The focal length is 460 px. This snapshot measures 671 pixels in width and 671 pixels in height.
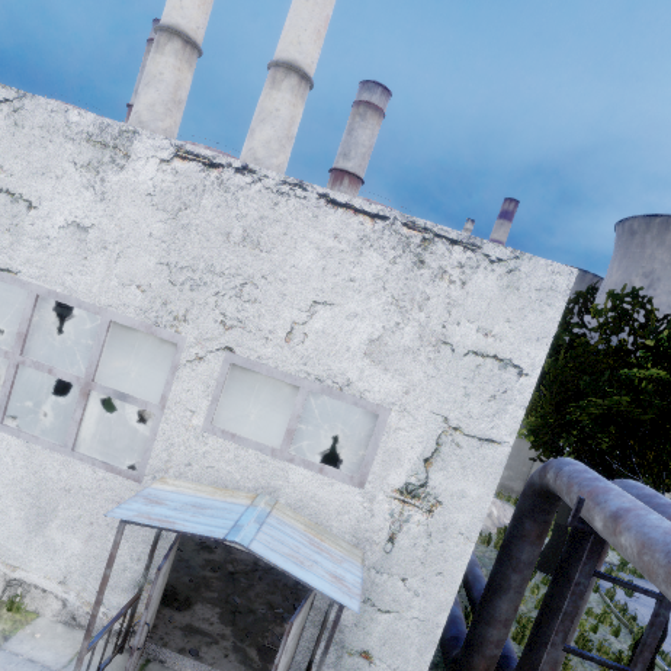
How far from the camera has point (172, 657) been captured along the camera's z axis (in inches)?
293

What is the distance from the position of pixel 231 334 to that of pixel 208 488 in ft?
7.83

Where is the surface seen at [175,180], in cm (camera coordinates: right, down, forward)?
(-245, -235, 728)

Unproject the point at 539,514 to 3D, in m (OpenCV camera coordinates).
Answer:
(3.22, 2.83, 7.14)

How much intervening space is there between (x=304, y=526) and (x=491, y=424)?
10.4ft

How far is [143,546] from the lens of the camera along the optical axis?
7.38 meters

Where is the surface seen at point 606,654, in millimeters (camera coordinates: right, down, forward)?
(7187, 8455, 11796)

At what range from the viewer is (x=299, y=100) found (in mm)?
26944

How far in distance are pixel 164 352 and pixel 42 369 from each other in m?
10.8

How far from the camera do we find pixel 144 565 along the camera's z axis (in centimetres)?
738

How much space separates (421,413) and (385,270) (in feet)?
7.20

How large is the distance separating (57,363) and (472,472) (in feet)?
43.3

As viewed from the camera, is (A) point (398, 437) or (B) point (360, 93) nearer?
(A) point (398, 437)

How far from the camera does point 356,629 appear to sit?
7.03 metres

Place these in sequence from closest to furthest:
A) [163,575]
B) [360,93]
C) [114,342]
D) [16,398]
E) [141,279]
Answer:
[163,575] < [141,279] < [16,398] < [114,342] < [360,93]

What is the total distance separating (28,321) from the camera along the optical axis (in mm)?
7596

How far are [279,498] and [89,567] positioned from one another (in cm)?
340

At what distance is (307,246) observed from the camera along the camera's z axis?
707cm

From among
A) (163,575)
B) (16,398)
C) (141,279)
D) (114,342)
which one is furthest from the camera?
(114,342)

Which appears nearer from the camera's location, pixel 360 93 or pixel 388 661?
pixel 388 661

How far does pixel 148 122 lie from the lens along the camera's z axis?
27141 mm

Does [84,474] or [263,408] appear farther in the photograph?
[263,408]

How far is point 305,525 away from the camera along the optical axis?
6816mm
